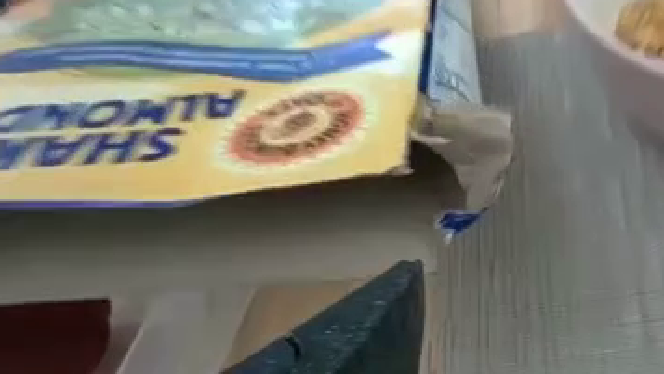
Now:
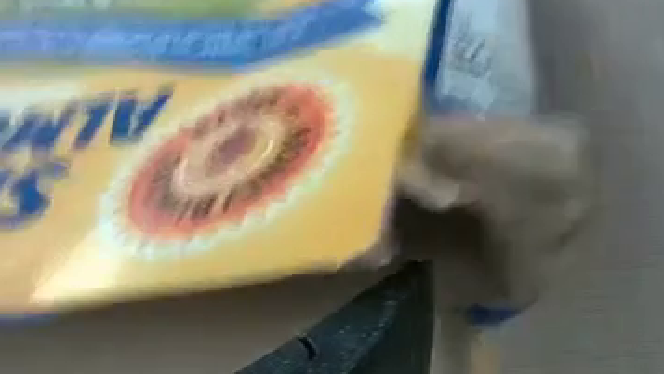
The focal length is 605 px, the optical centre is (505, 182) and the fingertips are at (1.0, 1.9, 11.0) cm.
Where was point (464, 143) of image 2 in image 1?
[447, 118]
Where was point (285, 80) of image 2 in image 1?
[326, 88]
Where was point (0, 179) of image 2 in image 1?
[135, 135]
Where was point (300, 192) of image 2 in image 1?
[351, 142]
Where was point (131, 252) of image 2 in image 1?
[245, 170]
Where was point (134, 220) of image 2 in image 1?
[242, 156]
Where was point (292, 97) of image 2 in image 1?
[335, 97]
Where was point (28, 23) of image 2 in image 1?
[114, 43]
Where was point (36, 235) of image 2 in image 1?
[174, 163]
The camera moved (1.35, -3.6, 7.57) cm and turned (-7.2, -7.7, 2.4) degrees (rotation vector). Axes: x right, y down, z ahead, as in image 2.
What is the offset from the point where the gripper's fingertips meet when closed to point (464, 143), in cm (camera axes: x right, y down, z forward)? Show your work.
In image 1: (447, 118)
Lens distortion: small
Without the rotation = (447, 118) rotated by (7.2, 7.7, -2.4) degrees = (524, 41)
Parallax in y = 41 − 143 = -102 px
Pixels from centre = 41 − 182 = -141 px
Depth = (focal length × move down − pixels from centre × move ahead) ÷ parallax = (605 × (-3.6) − (-141) × 7.57) ÷ (-102) = (-2178 − (-1067.37)) ÷ (-102) = -1110.63 ÷ (-102) = 10.9 cm
Right of the camera = (x − centre x) × depth ÷ focal length = (464 − 505) × 10.9 ÷ 605 = -0.7 cm
Down from the camera = (y − centre y) × depth ÷ focal length = (143 − 182) × 10.9 ÷ 605 = -0.7 cm
From the fingertips = (right, down, depth) − fingertips = (-0.7, -0.7, 10.9) − (1.0, 1.9, 11.0) = (-1.7, -2.6, -0.1) cm
Would closing now pinch that exact spot? no
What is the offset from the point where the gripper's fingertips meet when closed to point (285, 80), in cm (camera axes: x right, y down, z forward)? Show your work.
In image 1: (326, 88)
Lens distortion: small
Without the rotation = (326, 88) rotated by (7.2, 7.7, -2.4) degrees = (403, 18)
Parallax in x = 403 − 285 = 118 px
Pixels from centre = 403 − 505 = -102 px
Depth = (focal length × move right − pixels from centre × move ahead) ÷ parallax = (605 × 1.35 − (-102) × 7.57) ÷ 118 = (816.75 − (-772.14)) ÷ 118 = 1588.89 ÷ 118 = 13.5 cm
Right of the camera = (x − centre x) × depth ÷ focal length = (285 − 505) × 13.5 ÷ 605 = -4.9 cm
Down from the camera = (y − centre y) × depth ÷ focal length = (80 − 182) × 13.5 ÷ 605 = -2.3 cm
From the fingertips = (right, down, depth) − fingertips = (-4.9, -2.3, 13.5) − (1.0, 1.9, 11.0) = (-5.9, -4.2, 2.5) cm
Would closing now pinch that exact spot? no
